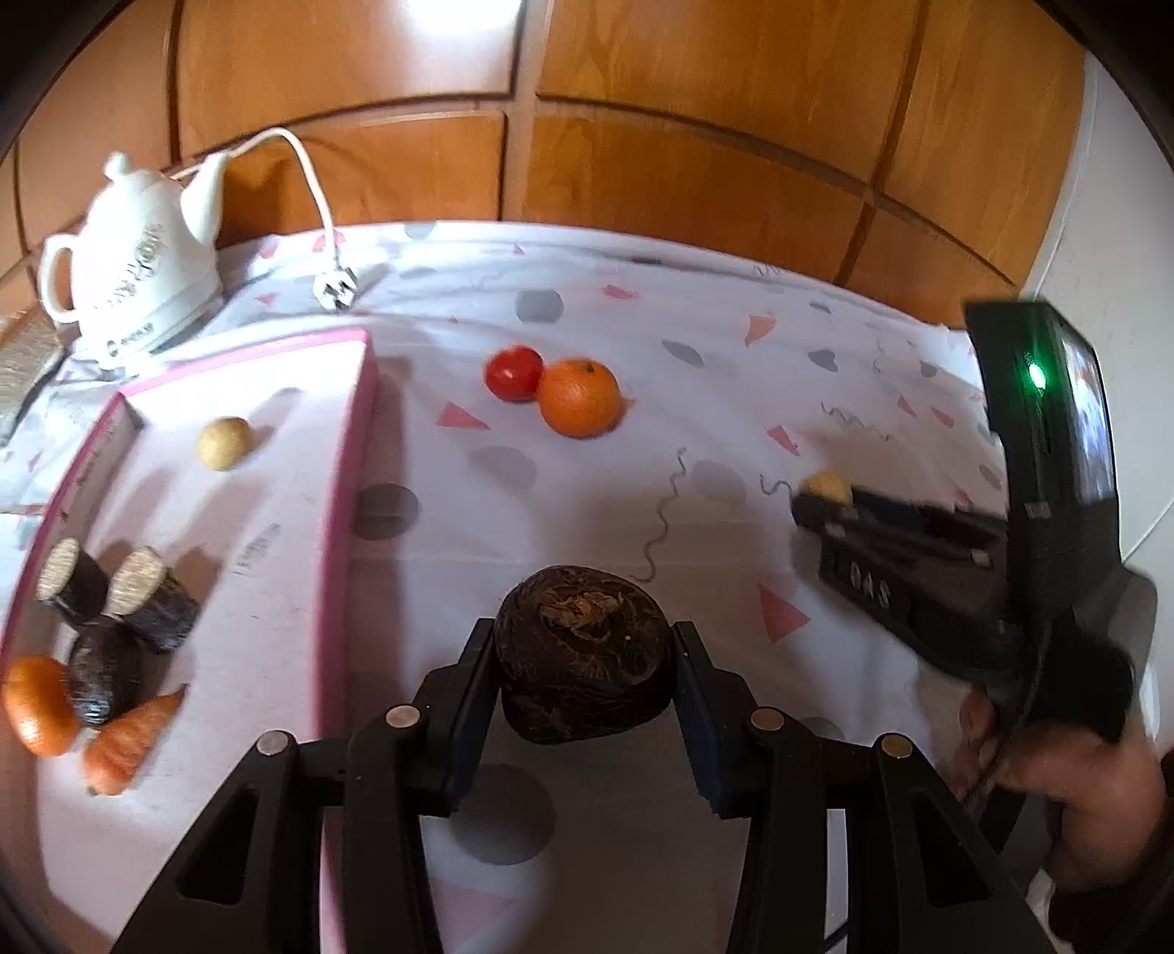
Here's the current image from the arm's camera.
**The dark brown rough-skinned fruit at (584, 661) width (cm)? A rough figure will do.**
4

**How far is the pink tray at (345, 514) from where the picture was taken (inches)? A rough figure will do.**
6

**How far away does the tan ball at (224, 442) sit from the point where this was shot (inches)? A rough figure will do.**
6

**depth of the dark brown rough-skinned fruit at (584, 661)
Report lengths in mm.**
99

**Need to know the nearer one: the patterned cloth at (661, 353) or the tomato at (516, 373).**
tomato

